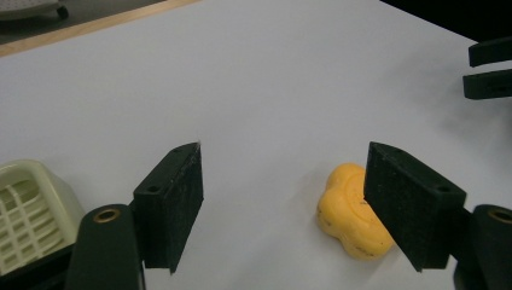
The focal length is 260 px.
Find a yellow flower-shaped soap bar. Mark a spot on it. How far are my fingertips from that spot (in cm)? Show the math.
Where the fingertips would meet: at (278, 162), depth ≈ 11.4 cm
Yellow flower-shaped soap bar: at (349, 221), depth ≈ 16.3 cm
Ahead = object depth - fingertip depth = 16.3 - 11.4 = 4.9 cm
Right of the fingertips ≈ 4.9 cm
Down from the fingertips ≈ 4.0 cm
Straight-line distance = sqrt(ahead^2 + right^2 + down^2) = sqrt(4.9^2 + 4.9^2 + 4.0^2) = 8.0 cm
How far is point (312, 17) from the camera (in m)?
0.386
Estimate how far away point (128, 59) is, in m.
0.302
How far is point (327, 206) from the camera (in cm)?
16.9
